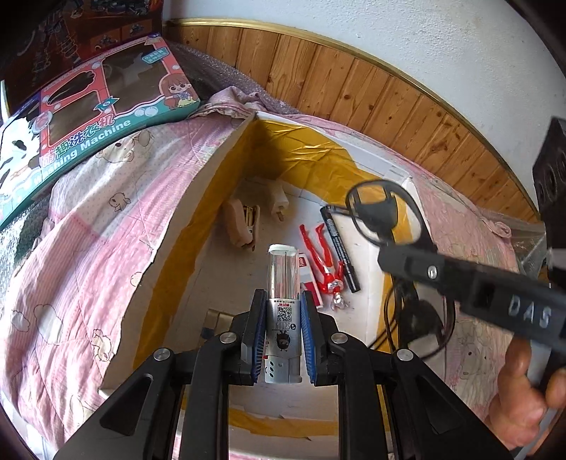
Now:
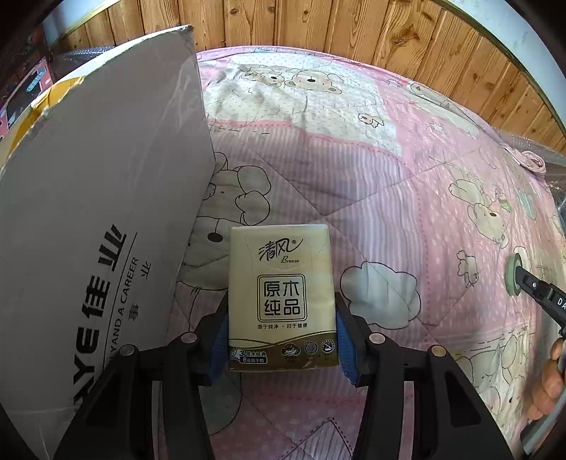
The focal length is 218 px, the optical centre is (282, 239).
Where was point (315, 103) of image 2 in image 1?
hidden
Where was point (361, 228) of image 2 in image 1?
hidden
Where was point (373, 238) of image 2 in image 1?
hidden
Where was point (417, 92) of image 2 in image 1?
[435, 184]
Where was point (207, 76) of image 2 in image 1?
hidden
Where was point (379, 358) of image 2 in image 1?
on the gripper
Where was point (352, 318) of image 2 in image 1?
on the gripper
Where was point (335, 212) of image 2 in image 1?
hidden
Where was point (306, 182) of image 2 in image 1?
hidden
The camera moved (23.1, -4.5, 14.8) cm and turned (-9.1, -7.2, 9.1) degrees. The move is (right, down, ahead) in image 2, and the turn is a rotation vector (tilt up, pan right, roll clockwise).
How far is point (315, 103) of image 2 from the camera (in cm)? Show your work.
In image 1: hidden, so can't triangulate
Depth by eye ≈ 22.4 cm
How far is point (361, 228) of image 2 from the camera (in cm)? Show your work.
In image 1: hidden, so can't triangulate
Depth by eye ≈ 15.5 cm
